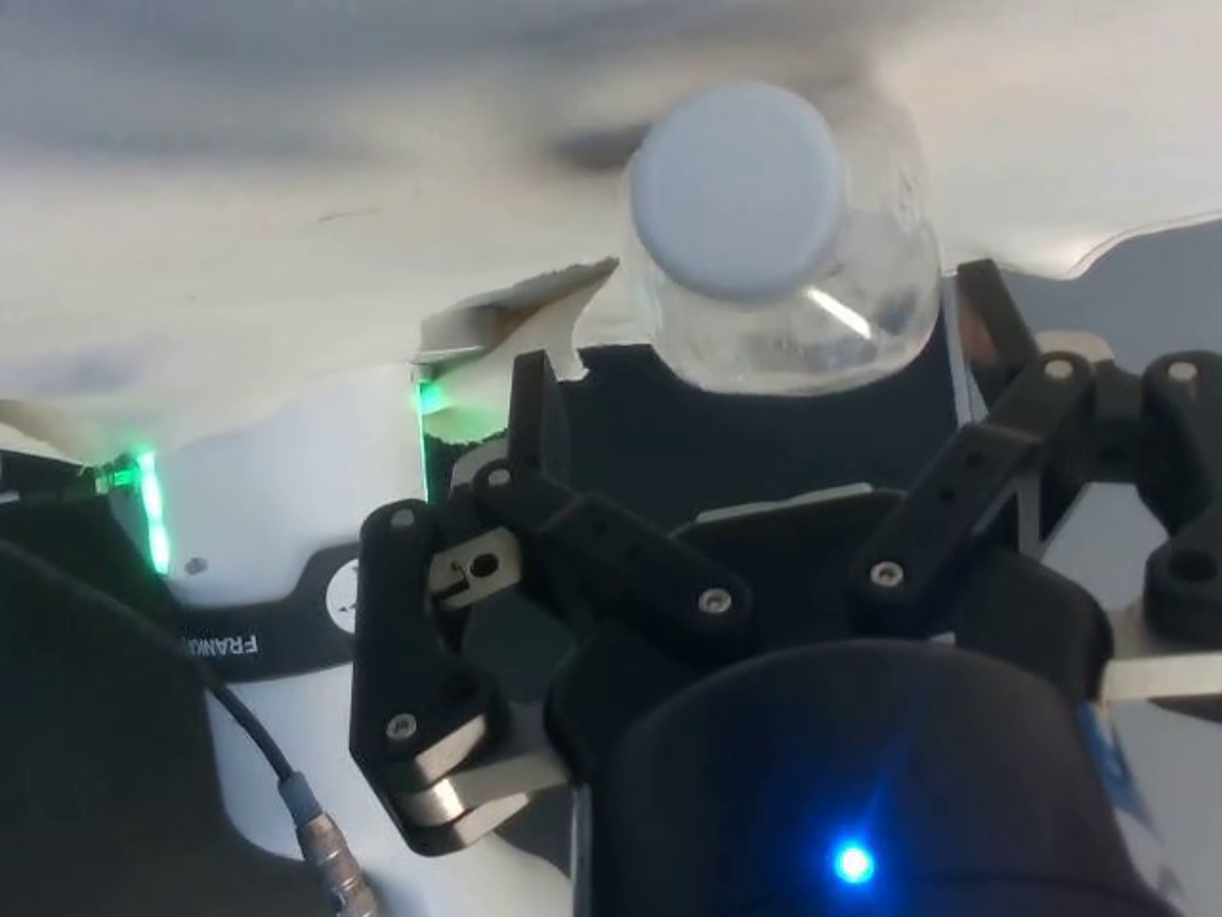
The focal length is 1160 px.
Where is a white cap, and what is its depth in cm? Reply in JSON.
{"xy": [736, 180], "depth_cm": 17.1}
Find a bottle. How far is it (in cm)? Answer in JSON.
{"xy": [778, 262], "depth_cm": 17.1}
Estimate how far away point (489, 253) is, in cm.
38.4
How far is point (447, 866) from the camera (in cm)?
59.2
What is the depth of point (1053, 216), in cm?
54.9
